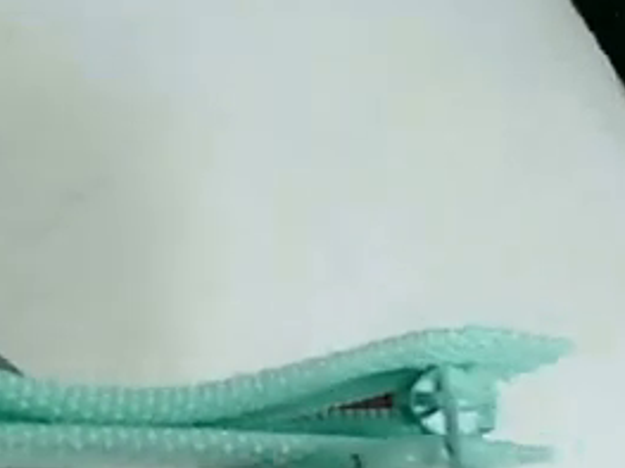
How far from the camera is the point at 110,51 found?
0.374 m

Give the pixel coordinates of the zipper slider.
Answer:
[440,412]

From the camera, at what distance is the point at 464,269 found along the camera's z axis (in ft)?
1.316

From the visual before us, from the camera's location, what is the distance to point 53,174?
1.137ft

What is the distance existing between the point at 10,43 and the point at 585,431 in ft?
0.796

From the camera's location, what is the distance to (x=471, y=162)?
42.4 centimetres

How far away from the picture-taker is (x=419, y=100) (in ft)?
1.396

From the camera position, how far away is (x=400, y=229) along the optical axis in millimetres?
396

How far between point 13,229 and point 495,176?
189 millimetres

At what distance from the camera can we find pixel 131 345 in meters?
0.333

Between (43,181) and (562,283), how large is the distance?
0.200 m

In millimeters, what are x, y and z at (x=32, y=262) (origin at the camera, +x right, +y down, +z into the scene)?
(-85, 9, 331)

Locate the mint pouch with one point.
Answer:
[184, 395]

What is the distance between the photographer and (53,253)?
335 mm

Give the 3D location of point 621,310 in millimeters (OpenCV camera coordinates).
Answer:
(125, 30, 426)

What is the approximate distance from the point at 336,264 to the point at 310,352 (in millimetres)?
36
